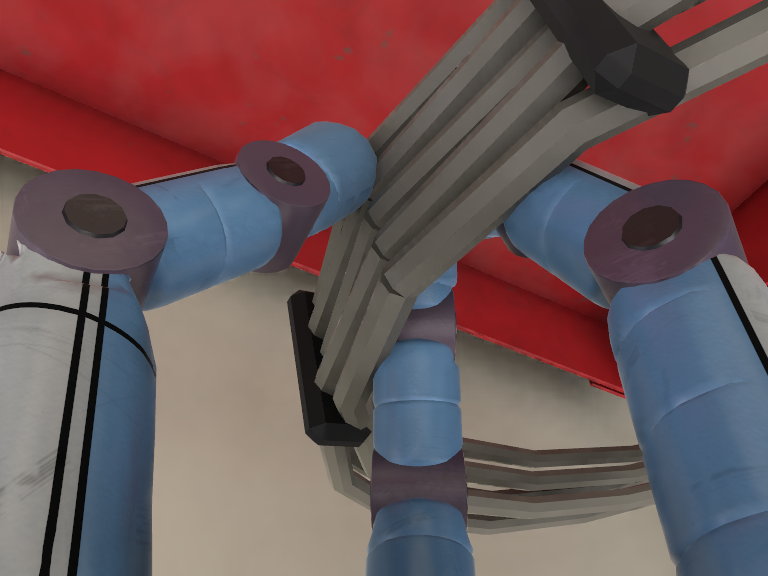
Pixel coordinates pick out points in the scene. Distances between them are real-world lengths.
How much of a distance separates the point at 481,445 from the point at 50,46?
33.6cm

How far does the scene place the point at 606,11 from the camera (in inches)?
3.43

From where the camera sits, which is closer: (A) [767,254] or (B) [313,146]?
(B) [313,146]

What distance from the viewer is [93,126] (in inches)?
15.55

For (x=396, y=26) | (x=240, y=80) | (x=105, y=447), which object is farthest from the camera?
(x=240, y=80)

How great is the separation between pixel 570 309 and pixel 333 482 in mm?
370

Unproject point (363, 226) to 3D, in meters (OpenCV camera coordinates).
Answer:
(-0.004, -0.012, 0.124)

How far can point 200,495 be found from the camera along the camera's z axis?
31.6 centimetres

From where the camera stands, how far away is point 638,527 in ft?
1.468

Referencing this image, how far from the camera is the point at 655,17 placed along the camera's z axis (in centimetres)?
8.8

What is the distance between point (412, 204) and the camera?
112 mm

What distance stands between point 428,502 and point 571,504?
0.455 ft

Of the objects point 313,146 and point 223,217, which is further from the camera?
point 313,146

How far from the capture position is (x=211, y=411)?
1.146 feet

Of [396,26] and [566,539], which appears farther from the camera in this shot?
[566,539]

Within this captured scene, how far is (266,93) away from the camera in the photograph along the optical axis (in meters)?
0.396

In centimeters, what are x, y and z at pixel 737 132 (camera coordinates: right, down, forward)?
(22.5, -9.9, 40.8)

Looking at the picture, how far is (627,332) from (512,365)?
436mm

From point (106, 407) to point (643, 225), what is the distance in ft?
0.214

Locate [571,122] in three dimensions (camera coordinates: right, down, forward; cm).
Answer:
(2.7, -2.4, 9.1)

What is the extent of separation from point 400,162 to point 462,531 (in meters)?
0.068

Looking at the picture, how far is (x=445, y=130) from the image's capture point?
0.112m

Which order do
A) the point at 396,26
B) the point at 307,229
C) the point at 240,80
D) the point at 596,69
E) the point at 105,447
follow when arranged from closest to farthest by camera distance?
the point at 105,447 → the point at 596,69 → the point at 307,229 → the point at 396,26 → the point at 240,80
